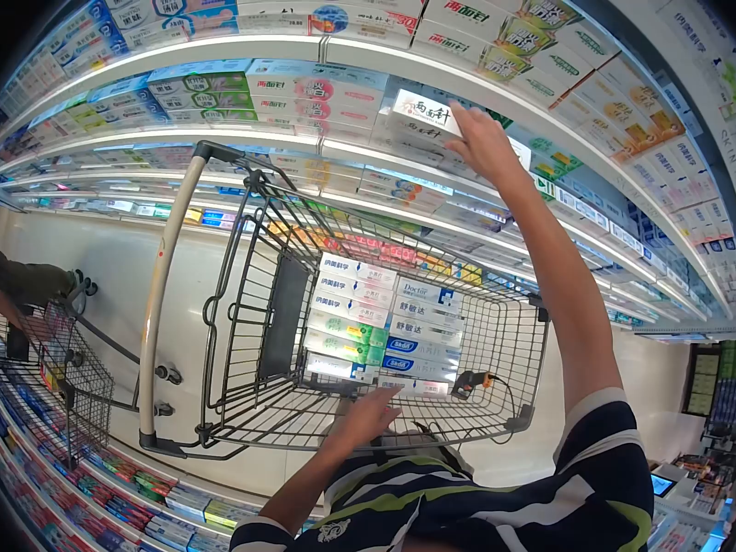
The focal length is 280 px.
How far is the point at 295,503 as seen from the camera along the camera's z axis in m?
0.31

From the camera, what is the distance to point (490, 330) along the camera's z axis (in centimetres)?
89.7

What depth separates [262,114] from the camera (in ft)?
1.49

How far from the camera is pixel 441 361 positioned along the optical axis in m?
0.84

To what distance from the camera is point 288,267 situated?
2.025 ft

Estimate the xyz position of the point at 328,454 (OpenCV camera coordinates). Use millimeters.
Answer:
(-66, 280, 379)

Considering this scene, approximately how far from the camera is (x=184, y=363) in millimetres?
1329

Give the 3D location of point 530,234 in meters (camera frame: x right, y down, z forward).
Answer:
(0.194, -0.053, 0.297)

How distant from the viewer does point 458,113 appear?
33.3cm

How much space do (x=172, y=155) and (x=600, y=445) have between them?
1022 mm

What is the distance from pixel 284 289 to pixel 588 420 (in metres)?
0.60

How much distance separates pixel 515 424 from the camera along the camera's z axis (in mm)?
569

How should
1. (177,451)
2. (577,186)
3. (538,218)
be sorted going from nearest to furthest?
(538,218) < (177,451) < (577,186)

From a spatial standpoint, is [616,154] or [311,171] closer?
[616,154]

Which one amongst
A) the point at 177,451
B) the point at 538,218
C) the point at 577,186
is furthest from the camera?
the point at 577,186

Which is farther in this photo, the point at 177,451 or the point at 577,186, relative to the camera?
the point at 577,186

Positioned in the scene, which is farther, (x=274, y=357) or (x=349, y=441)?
(x=274, y=357)

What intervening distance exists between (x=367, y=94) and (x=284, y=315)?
1.640ft

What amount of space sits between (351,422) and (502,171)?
43.2 centimetres

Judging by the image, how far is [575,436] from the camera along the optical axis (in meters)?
0.18

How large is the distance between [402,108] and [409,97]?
2.3 centimetres

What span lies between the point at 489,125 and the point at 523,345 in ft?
2.05

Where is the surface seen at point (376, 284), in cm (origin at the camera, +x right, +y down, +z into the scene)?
(2.4, 2.4, 82.6)
